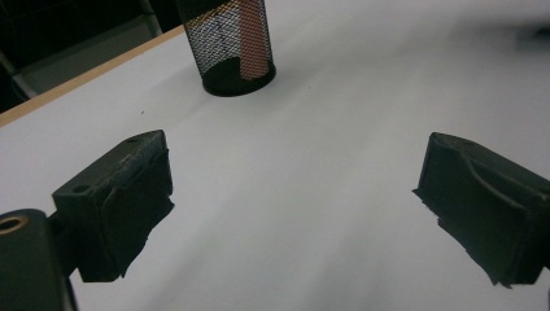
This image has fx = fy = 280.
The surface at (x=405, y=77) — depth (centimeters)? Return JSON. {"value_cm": 27.0}
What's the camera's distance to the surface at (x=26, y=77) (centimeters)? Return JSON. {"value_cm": 131.9}
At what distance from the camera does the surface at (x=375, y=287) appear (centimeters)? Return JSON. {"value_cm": 13.5}
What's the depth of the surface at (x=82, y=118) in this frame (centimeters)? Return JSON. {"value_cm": 30.2}
